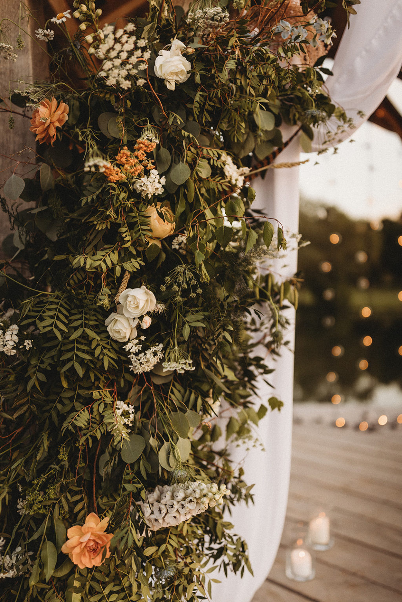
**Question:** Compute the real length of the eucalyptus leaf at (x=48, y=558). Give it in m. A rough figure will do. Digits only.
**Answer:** 0.06

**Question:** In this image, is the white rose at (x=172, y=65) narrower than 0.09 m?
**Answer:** yes

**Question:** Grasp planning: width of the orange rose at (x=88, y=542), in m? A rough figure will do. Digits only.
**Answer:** 0.07

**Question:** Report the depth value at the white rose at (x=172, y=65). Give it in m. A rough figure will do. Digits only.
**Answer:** 0.68

